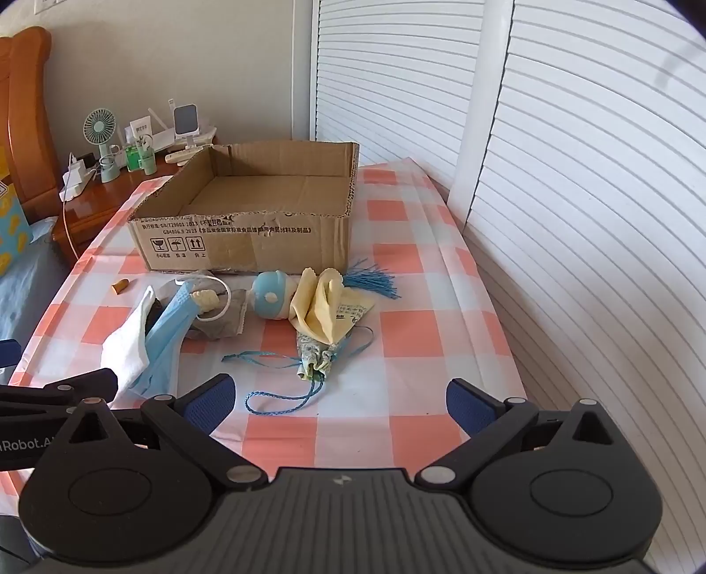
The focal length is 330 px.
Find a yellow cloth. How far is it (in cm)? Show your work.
Location: (324, 309)
Endpoints: (298, 286), (352, 327)
Span in the image = √((352 - 298)² + (327 - 286)²) = 68 px
True span ≈ 6.1 cm
Distance = focal length × true span / span in the image = 330 × 6.1 / 68 = 29.6 cm
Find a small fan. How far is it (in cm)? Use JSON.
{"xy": [99, 126], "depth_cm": 60.4}
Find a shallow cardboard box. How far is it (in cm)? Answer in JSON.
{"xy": [241, 182], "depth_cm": 50.1}
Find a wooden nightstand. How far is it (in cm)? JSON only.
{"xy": [92, 210], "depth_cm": 59.4}
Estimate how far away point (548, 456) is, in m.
0.055
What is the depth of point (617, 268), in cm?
26.7
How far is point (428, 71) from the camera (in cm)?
47.7
